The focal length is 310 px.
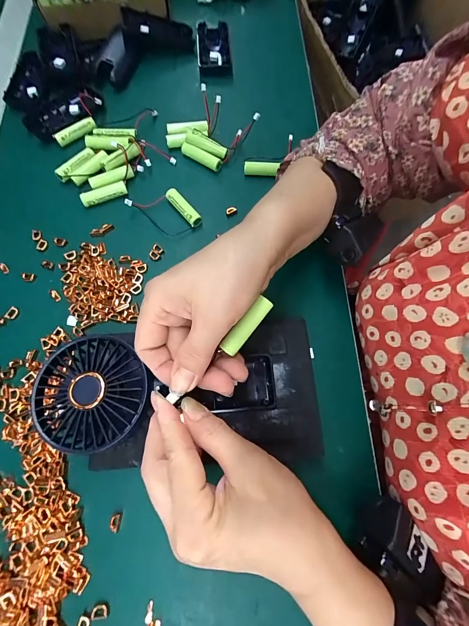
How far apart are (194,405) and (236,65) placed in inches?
17.48

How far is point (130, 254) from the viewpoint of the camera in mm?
326

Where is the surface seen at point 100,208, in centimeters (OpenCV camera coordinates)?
(-15.1, -11.8, 34.5)

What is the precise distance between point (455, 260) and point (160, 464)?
238 mm

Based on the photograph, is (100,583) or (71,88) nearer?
(100,583)

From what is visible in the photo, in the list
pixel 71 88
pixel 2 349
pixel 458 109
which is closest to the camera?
pixel 458 109

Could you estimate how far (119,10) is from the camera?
1.328 ft

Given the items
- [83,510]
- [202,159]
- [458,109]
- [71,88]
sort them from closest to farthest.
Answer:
[458,109]
[83,510]
[202,159]
[71,88]

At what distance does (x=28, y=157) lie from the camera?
14.52 inches

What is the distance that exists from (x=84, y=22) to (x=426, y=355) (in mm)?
575

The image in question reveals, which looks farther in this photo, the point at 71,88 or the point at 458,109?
the point at 71,88

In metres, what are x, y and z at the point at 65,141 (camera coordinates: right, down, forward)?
(-0.205, -0.208, 0.372)

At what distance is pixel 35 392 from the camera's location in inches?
9.12

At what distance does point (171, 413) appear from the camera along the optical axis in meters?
0.194

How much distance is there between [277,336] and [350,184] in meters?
0.144

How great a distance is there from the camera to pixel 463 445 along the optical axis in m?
0.192

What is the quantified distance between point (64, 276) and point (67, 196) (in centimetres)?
10.4

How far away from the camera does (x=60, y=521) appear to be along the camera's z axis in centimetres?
24.1

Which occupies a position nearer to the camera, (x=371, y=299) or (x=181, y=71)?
(x=371, y=299)

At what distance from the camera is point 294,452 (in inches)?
9.73

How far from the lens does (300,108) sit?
0.408 m

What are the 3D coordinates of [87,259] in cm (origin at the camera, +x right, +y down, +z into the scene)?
(-15.5, -5.6, 32.2)

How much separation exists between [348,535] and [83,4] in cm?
66.4
